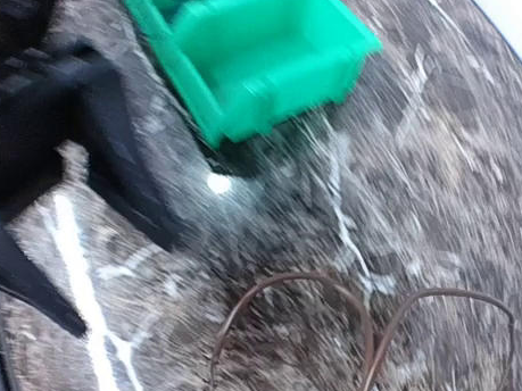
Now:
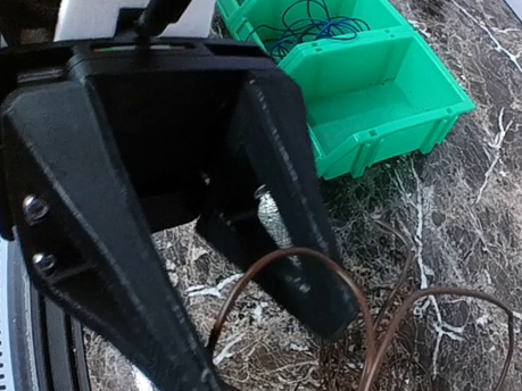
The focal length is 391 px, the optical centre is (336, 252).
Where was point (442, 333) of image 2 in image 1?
[372, 287]
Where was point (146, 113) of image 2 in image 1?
moved
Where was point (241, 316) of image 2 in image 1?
[154, 292]
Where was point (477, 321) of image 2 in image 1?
[408, 269]
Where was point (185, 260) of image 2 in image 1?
[95, 243]
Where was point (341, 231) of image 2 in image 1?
[251, 192]
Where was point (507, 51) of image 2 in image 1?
out of view
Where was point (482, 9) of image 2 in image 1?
out of view
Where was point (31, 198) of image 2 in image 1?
out of view
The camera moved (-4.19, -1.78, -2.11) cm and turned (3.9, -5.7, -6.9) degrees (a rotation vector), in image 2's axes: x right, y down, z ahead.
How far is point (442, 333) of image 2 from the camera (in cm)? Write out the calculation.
Match in image 1: (372, 287)
Lens distortion: too large to triangulate
Depth by eye ≈ 35.7 cm
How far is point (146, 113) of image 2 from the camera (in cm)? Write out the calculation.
Match in image 1: it moved, so can't triangulate
Depth by eye ≈ 9.8 cm
